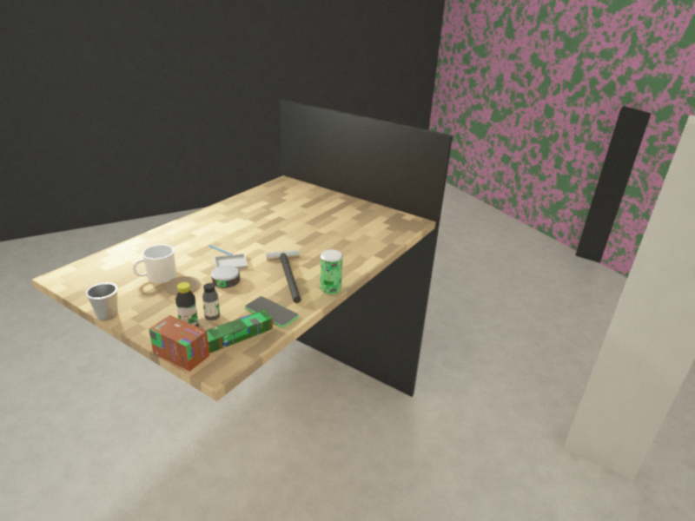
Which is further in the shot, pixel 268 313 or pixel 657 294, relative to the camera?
pixel 657 294

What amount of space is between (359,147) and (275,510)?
1.45m

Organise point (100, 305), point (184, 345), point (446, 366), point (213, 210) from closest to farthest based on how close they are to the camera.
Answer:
1. point (184, 345)
2. point (100, 305)
3. point (213, 210)
4. point (446, 366)

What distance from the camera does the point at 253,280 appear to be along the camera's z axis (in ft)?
5.13

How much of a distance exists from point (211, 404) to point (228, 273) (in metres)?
1.09

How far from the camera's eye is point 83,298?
56.76 inches

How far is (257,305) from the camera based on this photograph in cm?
143.6

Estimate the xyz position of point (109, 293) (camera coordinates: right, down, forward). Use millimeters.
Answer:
(-653, 92, 1381)

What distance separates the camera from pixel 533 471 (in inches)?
83.28

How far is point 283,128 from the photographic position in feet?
7.35

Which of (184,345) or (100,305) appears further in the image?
(100,305)

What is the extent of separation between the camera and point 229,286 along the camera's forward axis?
1.51 meters

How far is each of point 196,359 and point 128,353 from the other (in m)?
1.65

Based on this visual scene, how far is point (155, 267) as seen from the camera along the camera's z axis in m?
1.50

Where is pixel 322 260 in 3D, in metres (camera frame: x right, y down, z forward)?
(-0.072, 0.001, 1.464)

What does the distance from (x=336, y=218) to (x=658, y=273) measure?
1.16 meters

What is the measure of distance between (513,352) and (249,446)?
150.6 centimetres

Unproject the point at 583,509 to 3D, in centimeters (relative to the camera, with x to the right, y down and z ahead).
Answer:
(92.4, 97.5, 197.6)

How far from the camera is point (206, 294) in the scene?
1342 millimetres

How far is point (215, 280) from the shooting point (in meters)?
1.51

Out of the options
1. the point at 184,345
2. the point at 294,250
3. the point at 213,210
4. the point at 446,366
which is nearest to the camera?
the point at 184,345

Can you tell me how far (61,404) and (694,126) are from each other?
106.60 inches
